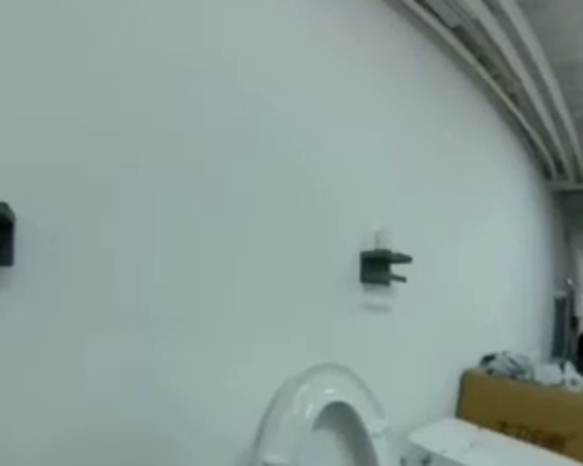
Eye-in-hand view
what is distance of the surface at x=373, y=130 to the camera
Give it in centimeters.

126.7 cm

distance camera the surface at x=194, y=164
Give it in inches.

29.7 in

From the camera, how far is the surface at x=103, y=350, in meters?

0.525 m

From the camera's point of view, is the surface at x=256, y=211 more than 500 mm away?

yep

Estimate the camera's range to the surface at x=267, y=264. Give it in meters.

0.835 m

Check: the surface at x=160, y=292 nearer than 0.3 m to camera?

nope

